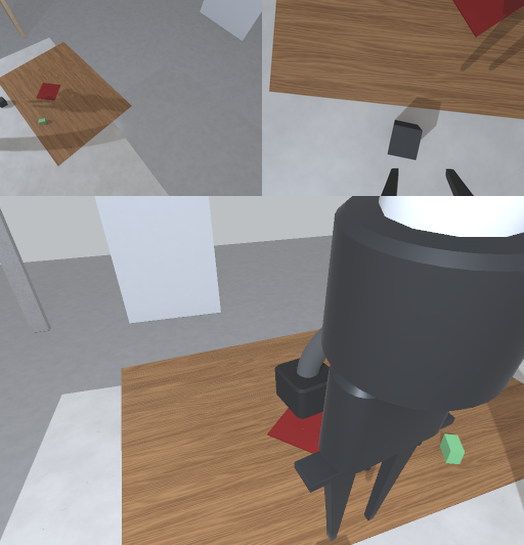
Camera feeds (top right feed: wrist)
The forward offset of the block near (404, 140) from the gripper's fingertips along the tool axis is 2.7in.
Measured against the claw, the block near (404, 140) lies left.
